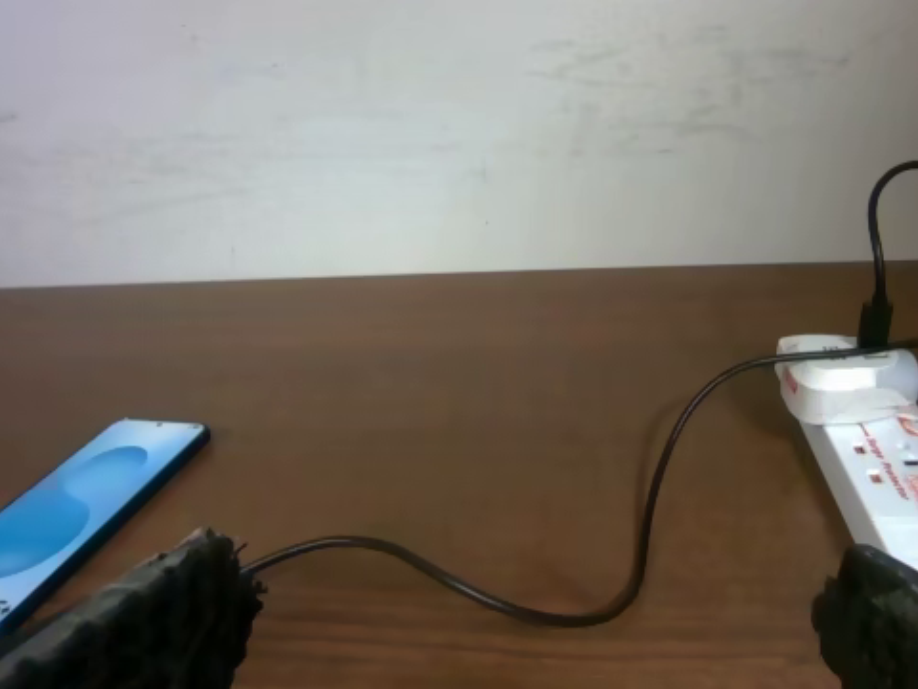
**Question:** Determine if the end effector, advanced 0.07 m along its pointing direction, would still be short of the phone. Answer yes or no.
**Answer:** yes

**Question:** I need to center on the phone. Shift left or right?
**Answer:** left

